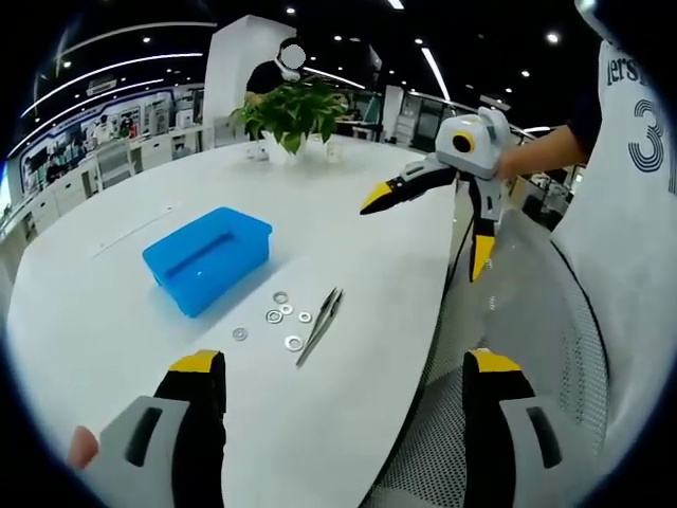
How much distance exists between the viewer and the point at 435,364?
23.4 centimetres

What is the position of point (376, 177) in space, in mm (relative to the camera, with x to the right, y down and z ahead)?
(124, -290, 781)

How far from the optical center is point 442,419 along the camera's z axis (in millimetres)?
164

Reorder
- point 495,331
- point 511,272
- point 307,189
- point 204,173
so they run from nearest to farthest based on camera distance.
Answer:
point 495,331 < point 511,272 < point 307,189 < point 204,173

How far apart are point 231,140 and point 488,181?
263.8 centimetres

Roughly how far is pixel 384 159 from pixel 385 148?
476 mm

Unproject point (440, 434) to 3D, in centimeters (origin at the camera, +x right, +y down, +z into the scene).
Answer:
(9.5, 17.2, 14.9)

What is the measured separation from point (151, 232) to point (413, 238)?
1.800 ft

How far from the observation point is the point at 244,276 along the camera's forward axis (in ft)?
0.955

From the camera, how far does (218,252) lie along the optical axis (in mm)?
320

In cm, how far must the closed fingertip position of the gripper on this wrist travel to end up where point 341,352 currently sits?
11.6

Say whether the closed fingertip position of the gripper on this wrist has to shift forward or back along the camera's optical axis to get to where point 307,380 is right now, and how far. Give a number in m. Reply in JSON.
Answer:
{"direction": "forward", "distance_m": 0.076}

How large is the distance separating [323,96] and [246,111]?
10.31 inches

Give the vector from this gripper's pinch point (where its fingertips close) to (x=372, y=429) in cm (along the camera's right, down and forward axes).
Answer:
(2.4, 9.8, 4.1)

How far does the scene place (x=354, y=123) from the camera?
166.7 centimetres

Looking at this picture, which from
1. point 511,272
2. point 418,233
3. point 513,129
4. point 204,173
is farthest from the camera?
point 513,129

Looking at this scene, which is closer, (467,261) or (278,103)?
(467,261)

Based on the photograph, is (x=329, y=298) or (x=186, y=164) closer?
(x=329, y=298)

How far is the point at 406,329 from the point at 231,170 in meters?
0.733

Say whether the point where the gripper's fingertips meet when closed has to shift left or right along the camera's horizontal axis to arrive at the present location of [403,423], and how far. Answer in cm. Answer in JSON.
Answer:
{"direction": "right", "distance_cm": 5.5}

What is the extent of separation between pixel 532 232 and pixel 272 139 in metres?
0.804

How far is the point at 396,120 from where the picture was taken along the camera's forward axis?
219.47 inches

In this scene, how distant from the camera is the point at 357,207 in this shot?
0.524 metres

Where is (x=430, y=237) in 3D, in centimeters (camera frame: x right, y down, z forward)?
(19.0, -4.0, 45.8)

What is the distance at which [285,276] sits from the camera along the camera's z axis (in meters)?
0.304

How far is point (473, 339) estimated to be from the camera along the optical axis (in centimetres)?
24.2
